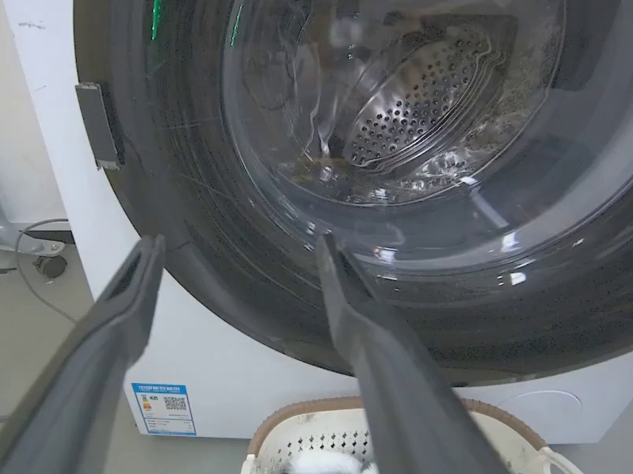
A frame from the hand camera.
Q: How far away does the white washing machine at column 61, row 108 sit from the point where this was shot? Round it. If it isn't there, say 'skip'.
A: 0.27 meters
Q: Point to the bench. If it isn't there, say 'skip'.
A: skip
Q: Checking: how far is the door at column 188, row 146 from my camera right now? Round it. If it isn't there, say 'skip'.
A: 0.28 meters
